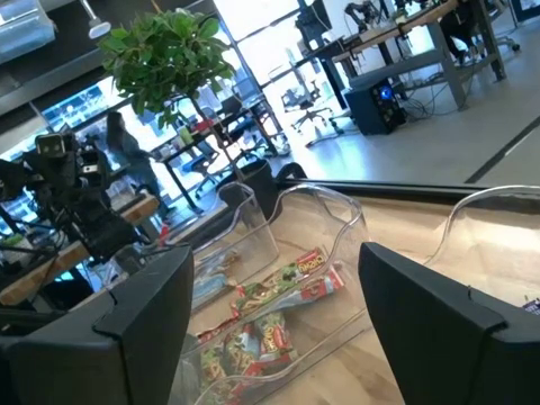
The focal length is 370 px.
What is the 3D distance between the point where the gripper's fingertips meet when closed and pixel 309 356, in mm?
270

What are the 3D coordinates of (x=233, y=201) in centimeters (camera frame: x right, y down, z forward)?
(-6.9, -0.1, 68.4)

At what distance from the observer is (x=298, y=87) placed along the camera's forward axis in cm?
464.5

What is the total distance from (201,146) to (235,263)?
12.137 feet

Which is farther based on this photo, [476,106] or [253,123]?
[253,123]

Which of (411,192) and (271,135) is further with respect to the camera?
(271,135)

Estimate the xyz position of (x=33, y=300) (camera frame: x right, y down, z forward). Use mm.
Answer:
(-1067, 444, 1586)

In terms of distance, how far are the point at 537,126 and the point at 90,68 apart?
4.334 meters

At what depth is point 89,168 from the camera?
56.7 cm

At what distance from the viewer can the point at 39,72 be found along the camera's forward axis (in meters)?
4.009

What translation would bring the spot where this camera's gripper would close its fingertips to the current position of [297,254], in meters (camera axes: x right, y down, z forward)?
(0.034, 0.057, 0.424)

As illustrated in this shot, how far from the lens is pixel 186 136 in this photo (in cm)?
410.1

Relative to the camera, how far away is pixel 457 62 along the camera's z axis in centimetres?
352.4

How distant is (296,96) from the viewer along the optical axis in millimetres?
4658

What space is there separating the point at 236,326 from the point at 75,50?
15.487ft

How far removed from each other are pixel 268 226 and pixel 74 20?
15.137 ft

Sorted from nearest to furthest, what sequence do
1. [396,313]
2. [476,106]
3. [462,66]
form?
[396,313], [476,106], [462,66]

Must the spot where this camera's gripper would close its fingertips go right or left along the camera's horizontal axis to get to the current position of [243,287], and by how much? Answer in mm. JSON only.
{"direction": "left", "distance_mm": 43}

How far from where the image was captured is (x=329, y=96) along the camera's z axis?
466.8cm

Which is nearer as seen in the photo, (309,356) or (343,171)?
(309,356)

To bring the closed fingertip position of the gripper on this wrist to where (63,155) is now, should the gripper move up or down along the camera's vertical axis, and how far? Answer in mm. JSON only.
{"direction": "up", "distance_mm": 91}

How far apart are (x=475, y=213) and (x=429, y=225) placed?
4.9 centimetres

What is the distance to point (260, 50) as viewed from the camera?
4.456m

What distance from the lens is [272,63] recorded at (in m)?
4.524

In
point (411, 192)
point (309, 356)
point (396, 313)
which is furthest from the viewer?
point (411, 192)

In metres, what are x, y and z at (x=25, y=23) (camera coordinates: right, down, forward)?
(-2.539, -1.863, 3.636)

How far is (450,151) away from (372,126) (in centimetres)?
115.4
